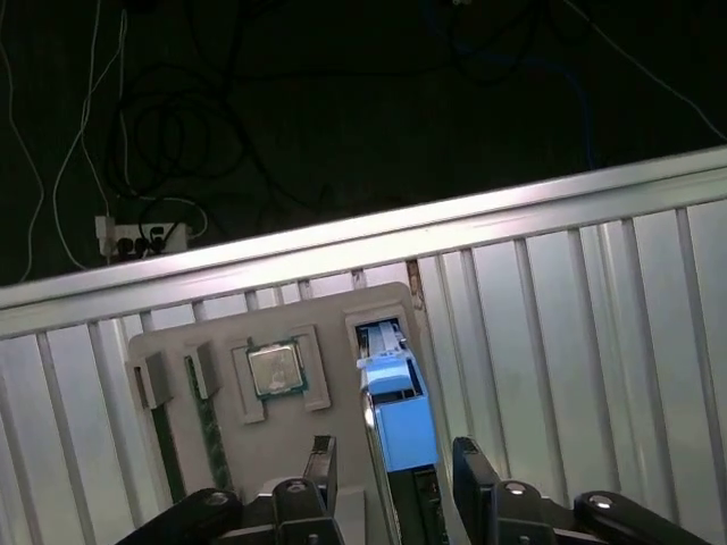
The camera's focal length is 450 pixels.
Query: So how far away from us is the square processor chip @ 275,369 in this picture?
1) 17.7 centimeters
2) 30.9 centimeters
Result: 2) 30.9 centimeters
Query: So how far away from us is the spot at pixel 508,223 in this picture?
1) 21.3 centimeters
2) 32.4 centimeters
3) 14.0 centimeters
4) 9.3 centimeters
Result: 2) 32.4 centimeters
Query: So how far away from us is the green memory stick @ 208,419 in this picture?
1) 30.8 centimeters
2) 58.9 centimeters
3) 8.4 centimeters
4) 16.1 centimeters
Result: 1) 30.8 centimeters
